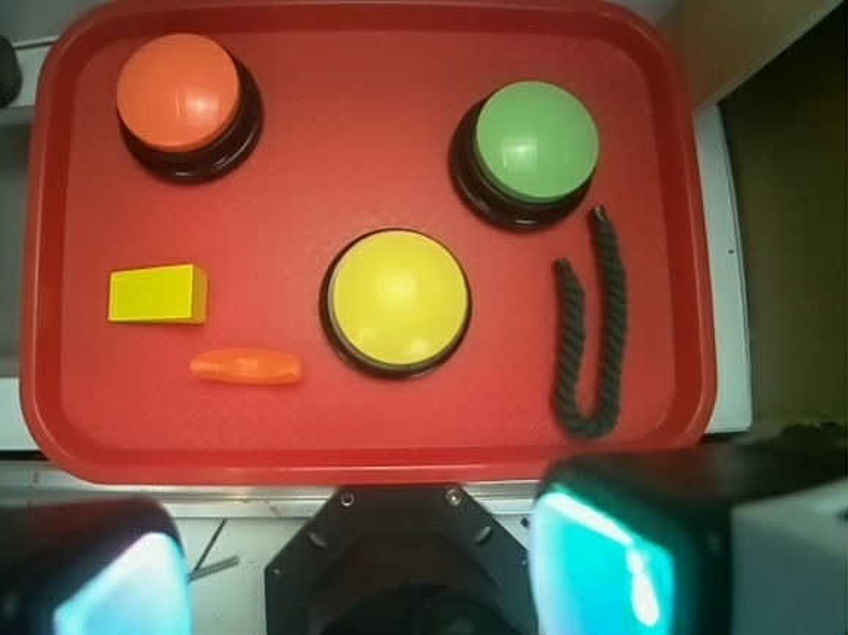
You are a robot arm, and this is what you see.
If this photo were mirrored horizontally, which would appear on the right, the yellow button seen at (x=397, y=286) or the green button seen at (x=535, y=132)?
the yellow button
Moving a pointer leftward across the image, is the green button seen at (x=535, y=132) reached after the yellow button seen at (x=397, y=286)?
no
